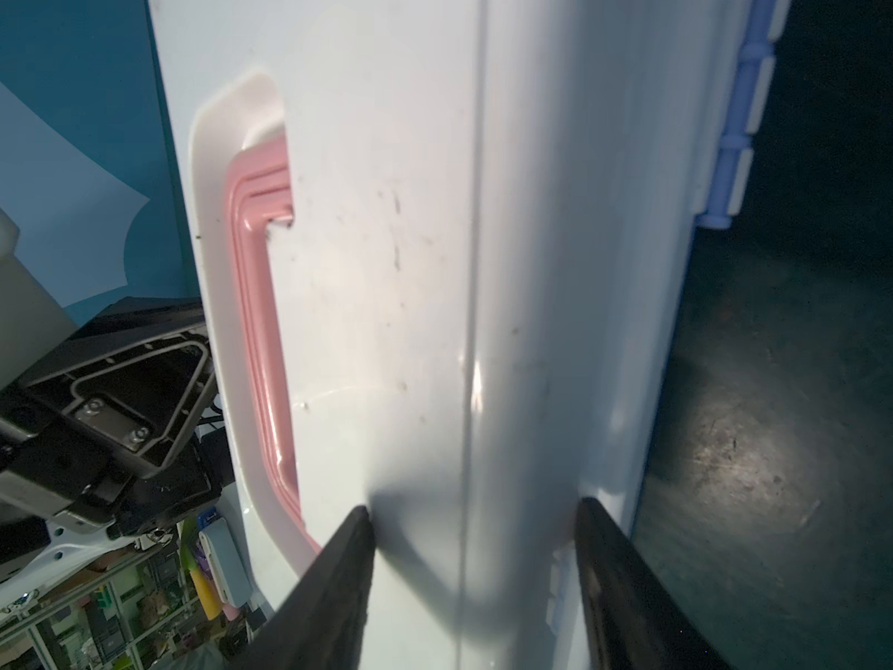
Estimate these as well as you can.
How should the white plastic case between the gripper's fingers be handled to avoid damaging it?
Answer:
Grip it firmly but gently, without squeezing its plastic walls too hard.
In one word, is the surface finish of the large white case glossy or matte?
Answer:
Glossy
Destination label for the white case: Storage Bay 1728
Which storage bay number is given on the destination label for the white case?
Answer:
Storage Bay 1728
To center the gripper on the pink-red handle at x=258, y=291, go left or right?
Answer:
left
Advance the TCP 0.7 in along its approach direction: would it remain short of the pink-red handle at x=258, y=291? (Y/N)
Answer:
Y
Report the pink-red handle at x=258, y=291's offset above or below the gripper's aim line in the gripper's own frame. [inches] Count down as positive.
Answer:
-1.8
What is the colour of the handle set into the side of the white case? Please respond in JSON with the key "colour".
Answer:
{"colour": "pink"}
